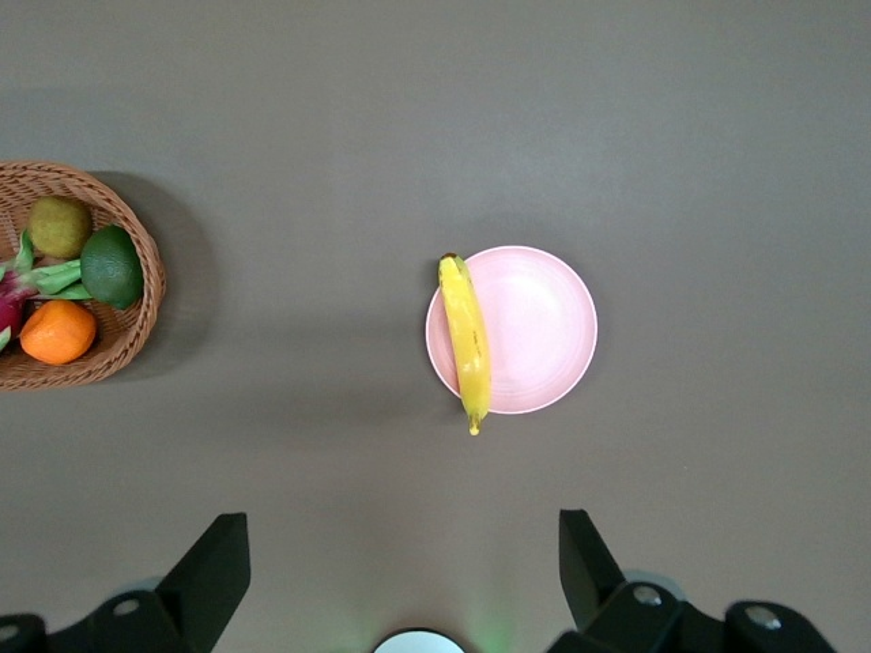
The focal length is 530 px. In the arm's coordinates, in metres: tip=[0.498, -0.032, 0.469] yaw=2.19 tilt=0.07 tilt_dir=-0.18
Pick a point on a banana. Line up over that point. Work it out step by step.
Banana: at (467, 329)
Spot straight below the gripper: (443, 317)
Error right in the image ≈ 0.027 m
Error up in the image ≈ -0.008 m
Image right, in the arm's axes = (cos(yaw), sin(yaw)) = (cos(2.19), sin(2.19)) = (-0.580, 0.814)
Image up, in the arm's axes = (-sin(yaw), cos(yaw)) = (-0.814, -0.580)
Move = error right · image right + error up · image up = 0.027 · (-0.580, 0.814) + (-0.008) · (-0.814, -0.580) = (-0.009, 0.027) m
Goal = tip + move = (0.498, -0.032) + (-0.009, 0.027) = (0.489, -0.005) m
Length of the move = √((-0.009)² + 0.027²) = 0.028 m
Lined up to begin with (within 0.02 m)? 0.028 ≥ 0.02, so no
